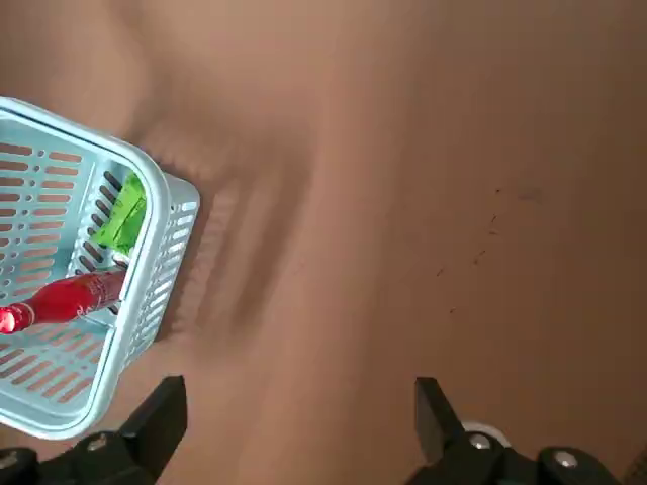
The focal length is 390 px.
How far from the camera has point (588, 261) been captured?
20.27 inches

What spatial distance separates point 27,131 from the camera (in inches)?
16.47

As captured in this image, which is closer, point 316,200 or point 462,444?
point 462,444

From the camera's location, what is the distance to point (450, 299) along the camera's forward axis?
53.7 cm

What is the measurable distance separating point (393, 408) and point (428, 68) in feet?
1.543

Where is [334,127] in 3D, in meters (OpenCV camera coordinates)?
(0.012, -0.156, 0.522)

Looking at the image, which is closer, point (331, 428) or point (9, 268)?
point (9, 268)

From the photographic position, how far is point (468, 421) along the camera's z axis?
0.555 m

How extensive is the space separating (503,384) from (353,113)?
0.428 metres

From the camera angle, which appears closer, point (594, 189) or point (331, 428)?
point (594, 189)

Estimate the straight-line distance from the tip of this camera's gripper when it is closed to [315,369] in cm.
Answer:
42.9

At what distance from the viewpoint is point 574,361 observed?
0.532 meters

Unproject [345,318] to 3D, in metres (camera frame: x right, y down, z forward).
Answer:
(0.029, 0.105, 0.553)

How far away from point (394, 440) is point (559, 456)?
0.537 m

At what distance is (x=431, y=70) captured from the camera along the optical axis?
0.503m

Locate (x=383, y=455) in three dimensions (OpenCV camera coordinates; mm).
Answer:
(86, 311, 573)

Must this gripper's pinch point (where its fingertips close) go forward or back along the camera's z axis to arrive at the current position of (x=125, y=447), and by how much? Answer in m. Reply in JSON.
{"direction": "back", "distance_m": 0.054}

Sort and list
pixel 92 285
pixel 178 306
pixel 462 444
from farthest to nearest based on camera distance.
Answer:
1. pixel 178 306
2. pixel 92 285
3. pixel 462 444

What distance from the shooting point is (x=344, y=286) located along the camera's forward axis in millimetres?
547

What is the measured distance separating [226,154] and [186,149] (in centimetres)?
5.8

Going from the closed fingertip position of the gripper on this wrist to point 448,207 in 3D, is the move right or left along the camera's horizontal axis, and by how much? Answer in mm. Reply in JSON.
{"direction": "right", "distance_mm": 173}

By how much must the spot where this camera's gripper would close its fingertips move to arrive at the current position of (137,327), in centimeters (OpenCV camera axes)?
(-22.2, 4.9, 32.4)

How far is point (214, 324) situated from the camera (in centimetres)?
57.1

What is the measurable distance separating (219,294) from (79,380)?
0.197 metres

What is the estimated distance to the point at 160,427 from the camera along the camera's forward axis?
0.389 feet

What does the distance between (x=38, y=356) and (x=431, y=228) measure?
524 millimetres

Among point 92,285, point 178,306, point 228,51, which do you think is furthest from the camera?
point 178,306
